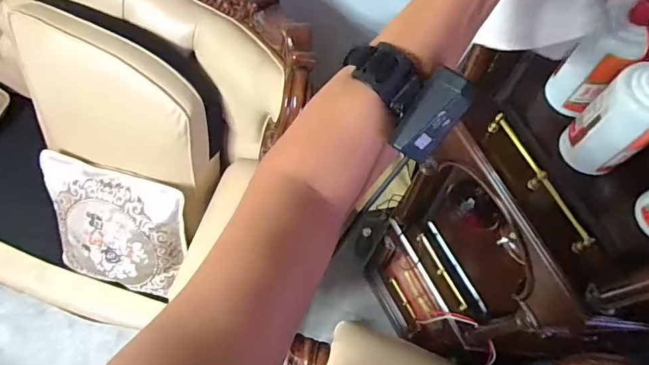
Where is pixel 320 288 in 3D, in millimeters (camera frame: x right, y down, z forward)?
(-15, 393, 1672)

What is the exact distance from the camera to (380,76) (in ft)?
1.125

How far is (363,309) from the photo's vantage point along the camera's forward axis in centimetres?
171.9

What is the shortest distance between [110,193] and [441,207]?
89.4 centimetres

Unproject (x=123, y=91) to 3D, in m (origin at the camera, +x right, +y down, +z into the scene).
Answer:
(-0.710, -0.321, 1.574)

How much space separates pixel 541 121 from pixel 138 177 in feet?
3.247

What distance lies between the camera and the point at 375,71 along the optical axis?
0.344 m

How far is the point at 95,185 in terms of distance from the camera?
121.8 cm

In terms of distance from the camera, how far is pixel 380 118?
0.355 m

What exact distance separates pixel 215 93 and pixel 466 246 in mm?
774

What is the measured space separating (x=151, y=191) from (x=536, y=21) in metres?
1.046

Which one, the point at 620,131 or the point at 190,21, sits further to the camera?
the point at 190,21

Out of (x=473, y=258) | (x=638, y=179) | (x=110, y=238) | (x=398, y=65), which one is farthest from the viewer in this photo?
(x=110, y=238)

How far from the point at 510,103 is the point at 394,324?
117.3 centimetres

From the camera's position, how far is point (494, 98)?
674 millimetres

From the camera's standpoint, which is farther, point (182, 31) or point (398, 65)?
point (182, 31)

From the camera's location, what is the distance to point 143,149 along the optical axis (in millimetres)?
1767

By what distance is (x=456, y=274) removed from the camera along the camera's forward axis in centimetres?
110.6

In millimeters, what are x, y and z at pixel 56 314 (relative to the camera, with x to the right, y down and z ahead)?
(-1071, 528, 1763)

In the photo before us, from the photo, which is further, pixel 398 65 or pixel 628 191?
pixel 628 191

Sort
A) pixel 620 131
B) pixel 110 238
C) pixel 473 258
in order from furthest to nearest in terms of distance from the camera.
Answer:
pixel 110 238 > pixel 473 258 > pixel 620 131

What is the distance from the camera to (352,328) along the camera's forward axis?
106.2cm

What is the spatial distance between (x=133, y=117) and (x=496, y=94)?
4.550ft
